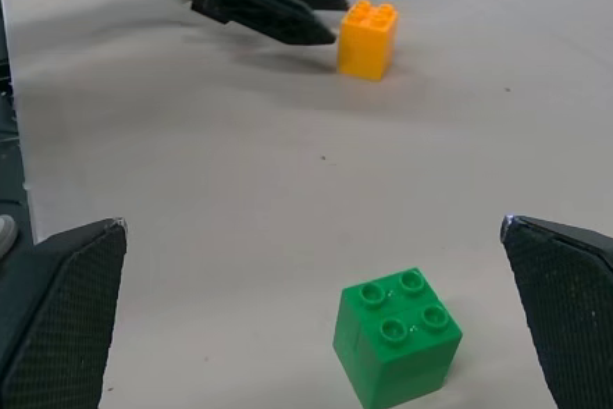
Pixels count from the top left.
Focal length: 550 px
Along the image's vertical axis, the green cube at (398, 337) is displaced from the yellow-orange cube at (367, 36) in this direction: down.
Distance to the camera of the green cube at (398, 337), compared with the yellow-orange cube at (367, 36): closer.
